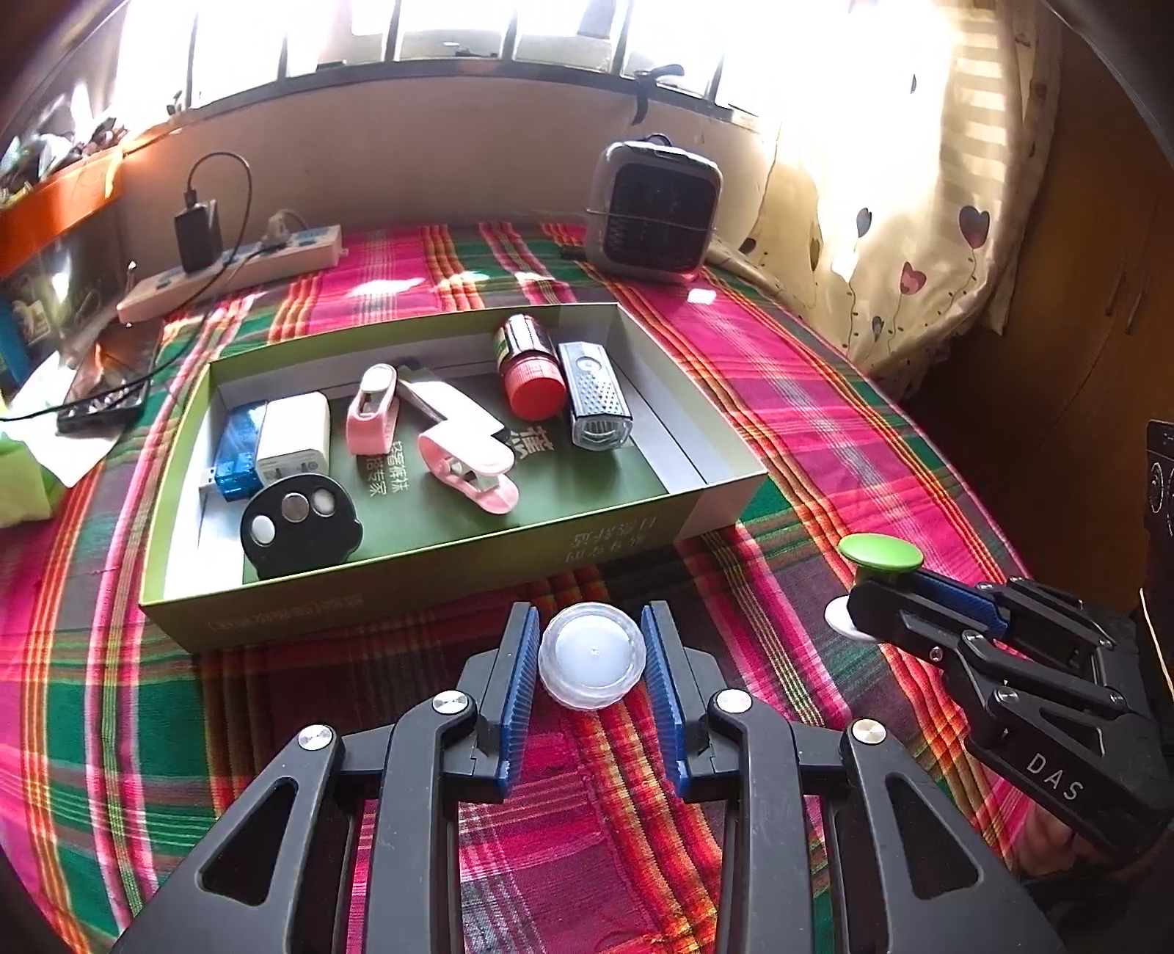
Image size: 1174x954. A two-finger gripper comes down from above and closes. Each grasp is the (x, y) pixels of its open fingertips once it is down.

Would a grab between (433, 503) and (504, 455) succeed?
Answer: Yes

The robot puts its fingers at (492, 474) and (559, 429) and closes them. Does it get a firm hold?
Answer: No

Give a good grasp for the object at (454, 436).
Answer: [[393, 505], [534, 448]]

